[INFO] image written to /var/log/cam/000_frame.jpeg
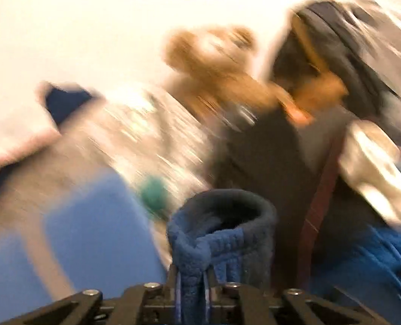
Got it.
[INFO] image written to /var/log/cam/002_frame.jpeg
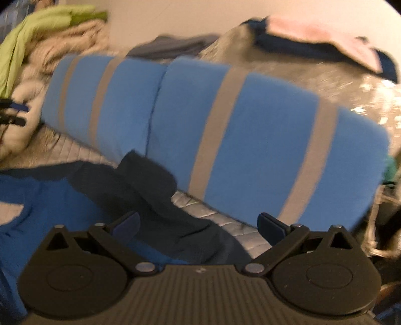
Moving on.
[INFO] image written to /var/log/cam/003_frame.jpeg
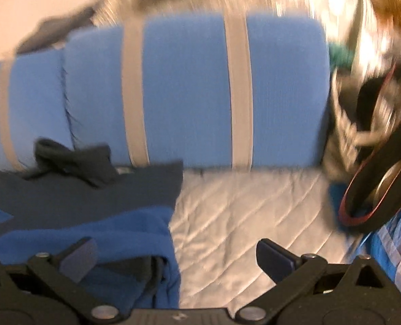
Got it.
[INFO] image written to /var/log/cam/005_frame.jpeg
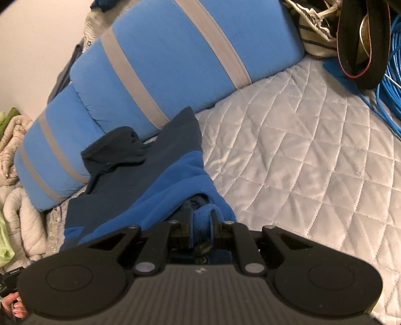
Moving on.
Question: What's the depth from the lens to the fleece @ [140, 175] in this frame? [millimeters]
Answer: 385 mm

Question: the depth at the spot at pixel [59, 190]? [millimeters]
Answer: 602 mm

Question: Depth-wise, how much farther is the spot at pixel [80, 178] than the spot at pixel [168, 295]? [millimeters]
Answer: 539 mm

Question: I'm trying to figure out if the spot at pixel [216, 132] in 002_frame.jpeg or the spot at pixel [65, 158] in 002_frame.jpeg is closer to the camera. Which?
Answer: The spot at pixel [216, 132] in 002_frame.jpeg

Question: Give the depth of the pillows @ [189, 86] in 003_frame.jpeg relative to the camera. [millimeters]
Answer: 477 mm

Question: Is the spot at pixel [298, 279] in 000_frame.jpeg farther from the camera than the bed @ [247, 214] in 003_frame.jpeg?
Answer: Nope

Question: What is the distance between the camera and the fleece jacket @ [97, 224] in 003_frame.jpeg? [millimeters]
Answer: 400 mm

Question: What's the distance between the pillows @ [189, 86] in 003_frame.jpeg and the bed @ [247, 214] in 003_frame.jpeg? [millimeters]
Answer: 265 mm

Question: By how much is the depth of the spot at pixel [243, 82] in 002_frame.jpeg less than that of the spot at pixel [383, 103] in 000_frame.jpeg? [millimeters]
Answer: 197 mm

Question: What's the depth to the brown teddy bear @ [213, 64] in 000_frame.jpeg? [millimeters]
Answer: 646 mm

